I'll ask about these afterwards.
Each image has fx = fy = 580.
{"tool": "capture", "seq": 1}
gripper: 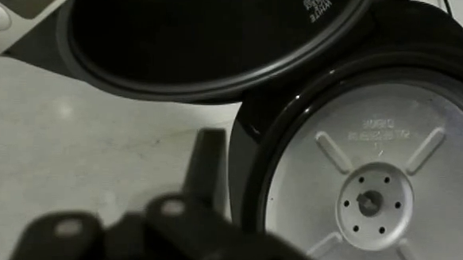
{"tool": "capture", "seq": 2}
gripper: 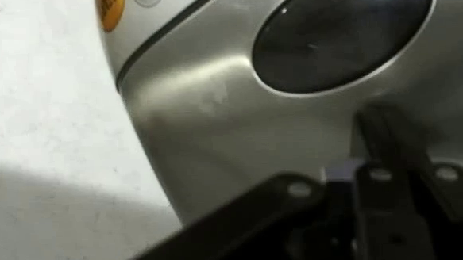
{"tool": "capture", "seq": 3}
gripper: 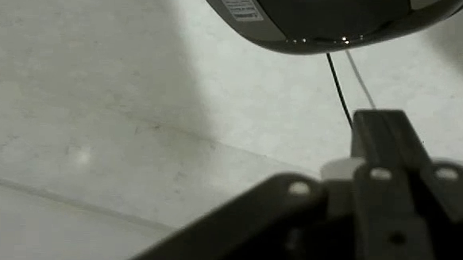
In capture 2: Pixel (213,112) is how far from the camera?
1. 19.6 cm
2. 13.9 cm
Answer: 1
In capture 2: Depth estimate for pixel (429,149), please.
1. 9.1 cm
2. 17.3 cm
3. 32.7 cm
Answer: 2
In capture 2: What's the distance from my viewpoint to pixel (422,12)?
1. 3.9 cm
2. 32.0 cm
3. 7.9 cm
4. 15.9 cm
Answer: 4
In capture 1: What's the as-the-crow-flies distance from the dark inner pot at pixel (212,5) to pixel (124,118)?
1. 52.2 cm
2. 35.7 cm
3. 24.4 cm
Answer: 2
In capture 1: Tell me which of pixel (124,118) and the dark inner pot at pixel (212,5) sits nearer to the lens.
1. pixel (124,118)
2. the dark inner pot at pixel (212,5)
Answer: 2
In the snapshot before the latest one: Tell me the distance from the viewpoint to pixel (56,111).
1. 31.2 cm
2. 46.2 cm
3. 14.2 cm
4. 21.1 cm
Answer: 2
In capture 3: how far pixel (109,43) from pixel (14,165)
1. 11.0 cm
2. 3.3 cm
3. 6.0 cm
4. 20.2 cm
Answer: 4
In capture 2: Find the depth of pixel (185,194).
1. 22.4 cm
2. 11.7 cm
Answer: 1
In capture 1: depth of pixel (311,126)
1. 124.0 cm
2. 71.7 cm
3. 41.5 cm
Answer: 3
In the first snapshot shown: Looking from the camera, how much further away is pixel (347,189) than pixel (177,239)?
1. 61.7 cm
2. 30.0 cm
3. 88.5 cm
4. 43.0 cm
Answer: 2
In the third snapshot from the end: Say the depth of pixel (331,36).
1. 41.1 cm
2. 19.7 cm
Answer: 1
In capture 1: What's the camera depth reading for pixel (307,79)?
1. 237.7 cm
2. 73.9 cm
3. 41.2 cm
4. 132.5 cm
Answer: 3
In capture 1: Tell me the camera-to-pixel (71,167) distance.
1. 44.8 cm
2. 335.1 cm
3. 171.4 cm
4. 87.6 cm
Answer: 4
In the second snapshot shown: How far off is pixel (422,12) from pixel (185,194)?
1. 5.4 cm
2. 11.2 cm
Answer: 2
